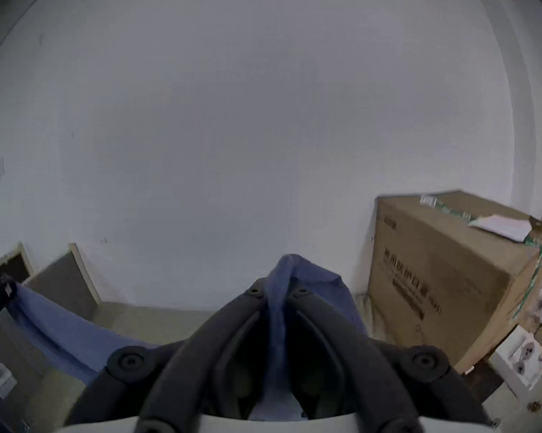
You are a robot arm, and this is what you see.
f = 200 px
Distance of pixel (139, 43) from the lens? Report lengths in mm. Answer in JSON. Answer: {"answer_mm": 493}
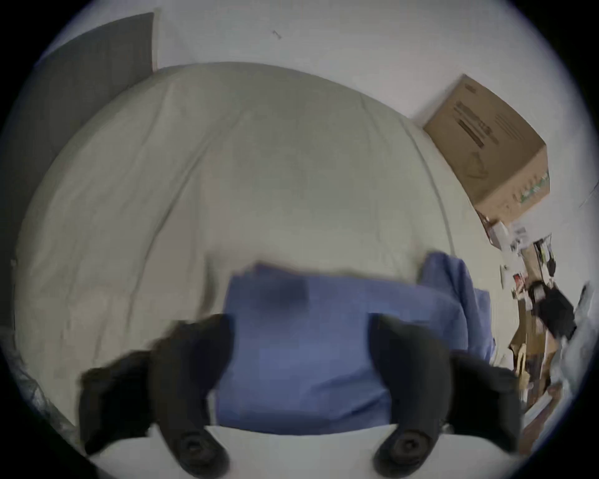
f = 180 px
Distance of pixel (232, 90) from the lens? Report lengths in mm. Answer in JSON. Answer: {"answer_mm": 307}
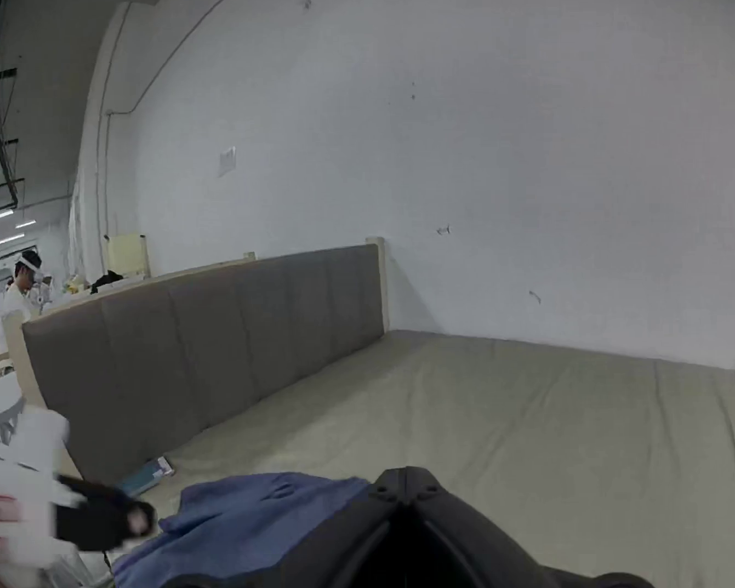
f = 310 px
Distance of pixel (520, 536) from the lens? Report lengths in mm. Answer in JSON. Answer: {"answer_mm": 273}
